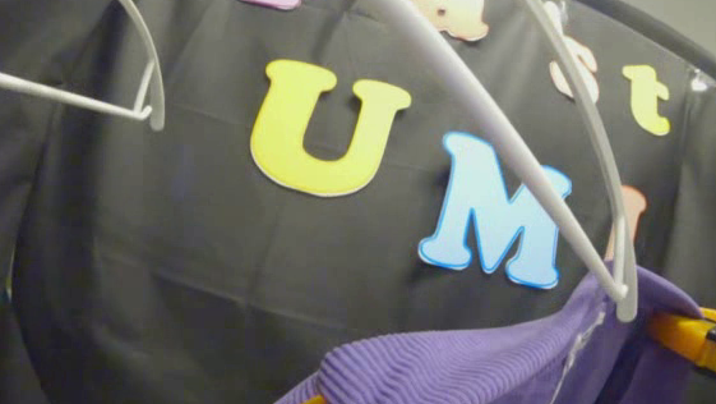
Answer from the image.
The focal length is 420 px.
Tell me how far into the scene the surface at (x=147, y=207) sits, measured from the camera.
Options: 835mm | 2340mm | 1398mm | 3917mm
835mm
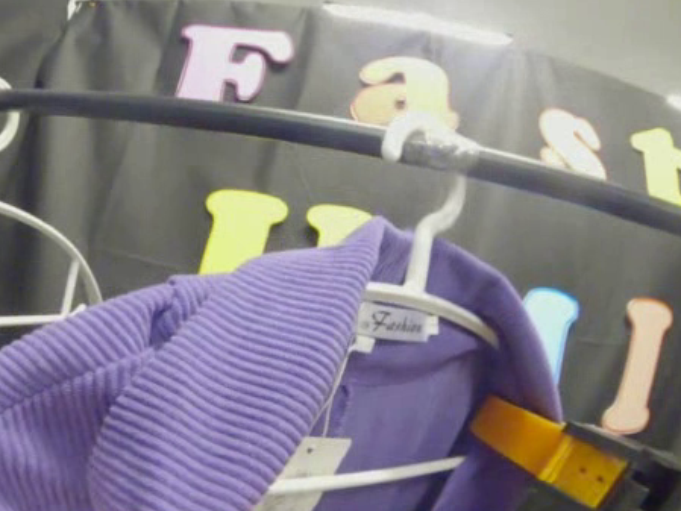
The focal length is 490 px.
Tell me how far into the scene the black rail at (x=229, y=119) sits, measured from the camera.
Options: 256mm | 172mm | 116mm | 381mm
256mm
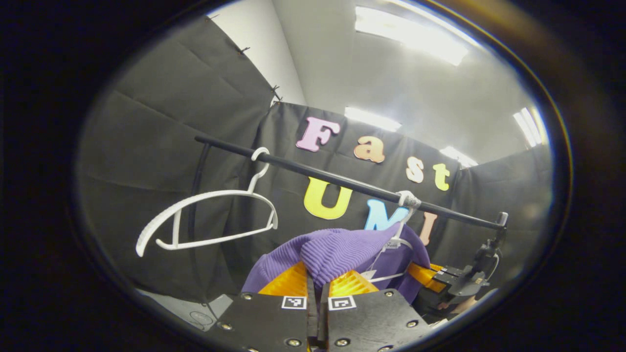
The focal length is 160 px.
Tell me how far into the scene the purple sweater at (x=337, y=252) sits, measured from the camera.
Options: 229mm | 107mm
107mm
